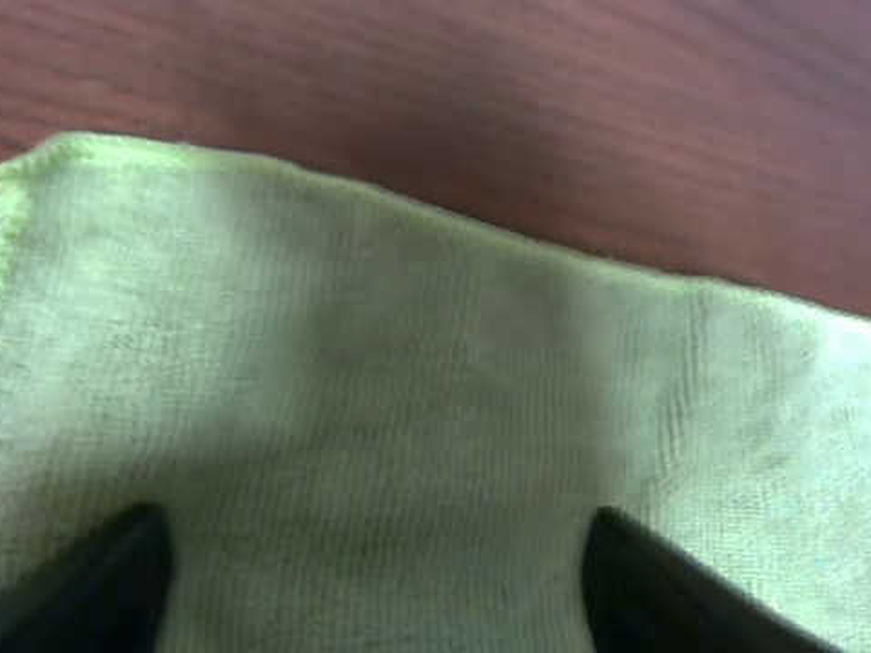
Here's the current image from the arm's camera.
Q: lateral/vertical alignment correction for the cloth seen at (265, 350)
A: 1.9 centimetres left and 1.8 centimetres up
Q: how much further forward from the fingertips to the cloth
a. 12.6 centimetres
b. 6.0 centimetres
c. 2.9 centimetres
d. 1.4 centimetres
A: c
